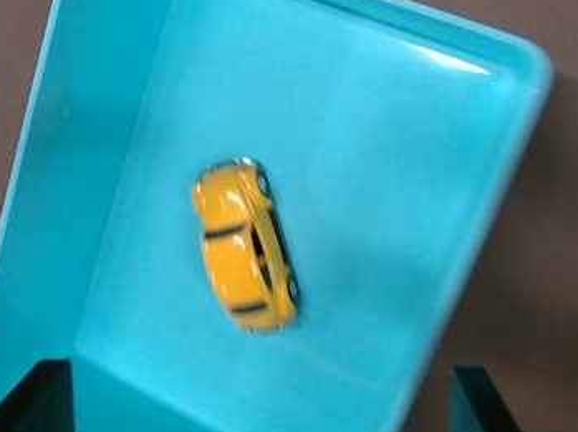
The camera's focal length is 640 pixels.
Along whichever side is longest, how long is the yellow beetle car?
Answer: From one end to the other, the yellow beetle car is roughly 10.8 centimeters.
Give me the width of the yellow beetle car, please.
Answer: To grasp the yellow beetle car, the gripper must open about 4.9 centimeters.
In this picture, how far from the camera is the yellow beetle car?
Answer: The distance from the camera to the yellow beetle car is 38.3 centimeters.
What distance separates the turquoise bin from the camera?
Answer: The z-distance from the camera to the turquoise bin is 41.9 centimeters.
